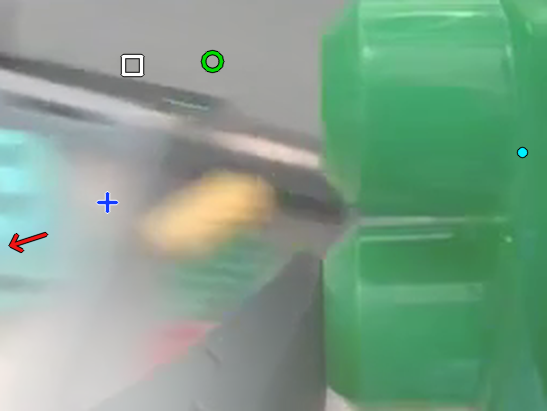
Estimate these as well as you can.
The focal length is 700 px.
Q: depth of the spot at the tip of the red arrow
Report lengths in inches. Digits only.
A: 15.8
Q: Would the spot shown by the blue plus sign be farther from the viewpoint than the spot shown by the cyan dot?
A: Yes.
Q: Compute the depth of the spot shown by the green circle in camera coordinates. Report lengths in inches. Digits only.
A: 67.7
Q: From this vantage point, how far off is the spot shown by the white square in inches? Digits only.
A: 67.4
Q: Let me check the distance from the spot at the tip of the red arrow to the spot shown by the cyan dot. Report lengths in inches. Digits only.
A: 14.3
